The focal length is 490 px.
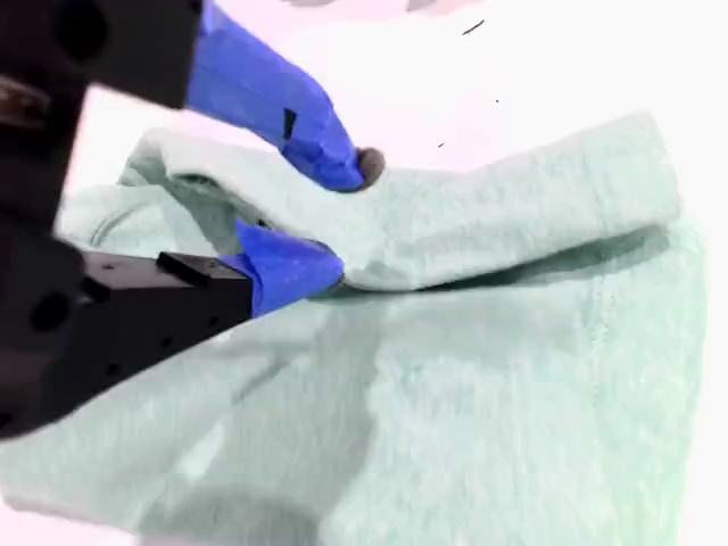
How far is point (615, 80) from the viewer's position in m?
0.197

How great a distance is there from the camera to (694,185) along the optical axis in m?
0.165

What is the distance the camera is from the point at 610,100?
7.62 inches

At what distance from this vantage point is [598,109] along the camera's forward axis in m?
0.193

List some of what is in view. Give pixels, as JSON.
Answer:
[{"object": "shirt", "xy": [478, 377]}]

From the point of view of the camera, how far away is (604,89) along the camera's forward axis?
19.7cm
